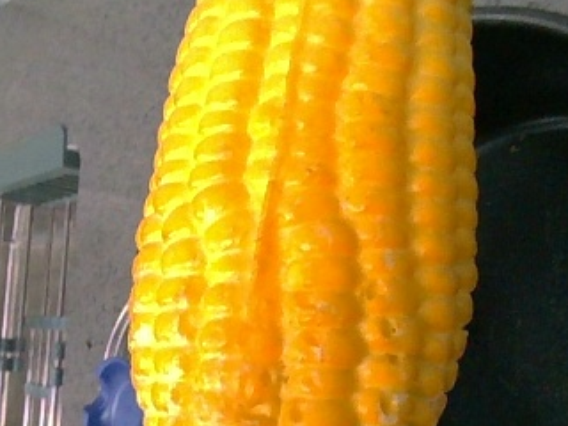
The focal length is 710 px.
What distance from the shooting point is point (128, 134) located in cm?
49.6

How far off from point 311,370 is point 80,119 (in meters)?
0.514

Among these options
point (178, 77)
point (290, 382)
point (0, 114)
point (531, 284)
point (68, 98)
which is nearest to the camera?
point (290, 382)

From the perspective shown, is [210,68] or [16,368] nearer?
[210,68]

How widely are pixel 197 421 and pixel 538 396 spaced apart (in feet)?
0.702

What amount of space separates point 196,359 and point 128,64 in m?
0.462

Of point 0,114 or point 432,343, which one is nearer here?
point 432,343

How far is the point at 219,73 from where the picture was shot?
9.0cm

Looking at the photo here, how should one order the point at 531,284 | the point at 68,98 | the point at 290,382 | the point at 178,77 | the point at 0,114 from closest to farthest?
the point at 290,382, the point at 178,77, the point at 531,284, the point at 68,98, the point at 0,114

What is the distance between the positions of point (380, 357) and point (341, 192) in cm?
1.9

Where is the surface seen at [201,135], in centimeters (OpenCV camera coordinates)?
(-1.0, -0.9, 8.8)

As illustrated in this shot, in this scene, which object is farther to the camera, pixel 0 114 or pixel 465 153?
pixel 0 114

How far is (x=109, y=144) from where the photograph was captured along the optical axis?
20.26 inches

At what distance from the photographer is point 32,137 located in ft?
1.979

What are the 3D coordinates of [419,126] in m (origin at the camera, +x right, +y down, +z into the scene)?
(0.016, -0.010, 0.087)

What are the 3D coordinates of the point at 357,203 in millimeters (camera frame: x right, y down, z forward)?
(8, -1, 80)

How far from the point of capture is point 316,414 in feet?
0.238

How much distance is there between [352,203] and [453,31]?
0.031 m

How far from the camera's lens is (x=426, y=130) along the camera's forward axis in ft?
0.285

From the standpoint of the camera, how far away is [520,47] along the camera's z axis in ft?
0.696

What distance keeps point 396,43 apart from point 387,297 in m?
0.032

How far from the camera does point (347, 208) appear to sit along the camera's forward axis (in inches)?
3.14

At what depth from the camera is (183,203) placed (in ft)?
0.279
